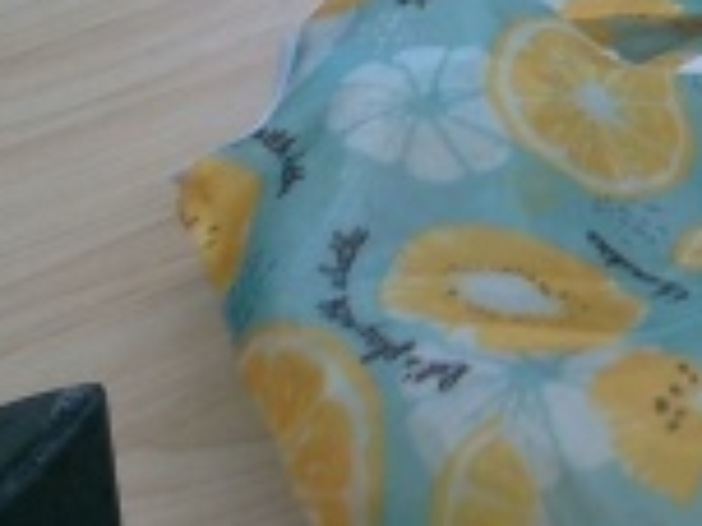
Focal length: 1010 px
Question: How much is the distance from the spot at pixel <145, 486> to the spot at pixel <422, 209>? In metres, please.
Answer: ~0.083 metres.

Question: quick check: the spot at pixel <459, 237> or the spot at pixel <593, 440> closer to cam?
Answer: The spot at pixel <593, 440>.

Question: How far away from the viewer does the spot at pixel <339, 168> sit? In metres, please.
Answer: ~0.194 metres.

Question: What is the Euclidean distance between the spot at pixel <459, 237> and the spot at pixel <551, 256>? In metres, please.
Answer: ~0.018 metres.

